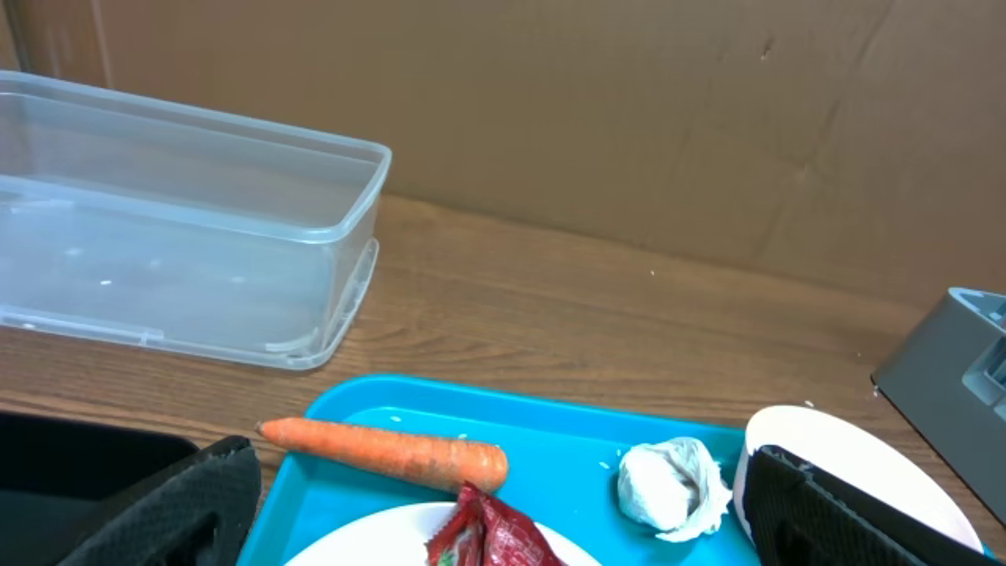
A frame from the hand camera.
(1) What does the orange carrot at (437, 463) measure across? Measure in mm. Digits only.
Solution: 20
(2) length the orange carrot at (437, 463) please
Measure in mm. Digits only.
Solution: 122
